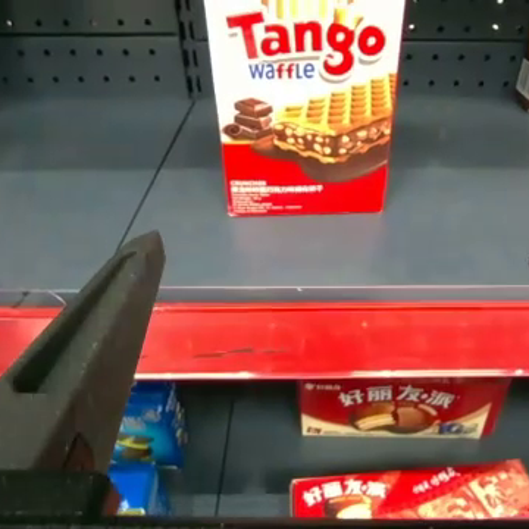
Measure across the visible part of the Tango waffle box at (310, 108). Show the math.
Real size ≈ 9.7 cm
Edges: (216, 108), (394, 108)
Apparent size = 394 - 216 = 178 px
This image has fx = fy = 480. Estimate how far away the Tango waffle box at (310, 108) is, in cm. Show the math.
Distance = focal length × real size / apparent size = 480 × 9.7 / 178 = 26.2 cm
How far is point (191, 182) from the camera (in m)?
0.343
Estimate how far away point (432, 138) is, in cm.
40.2
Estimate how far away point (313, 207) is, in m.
0.303
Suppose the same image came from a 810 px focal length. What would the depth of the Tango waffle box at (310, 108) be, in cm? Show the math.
Distance = focal length × real size / apparent size = 810 × 9.7 / 178 = 44.1 cm
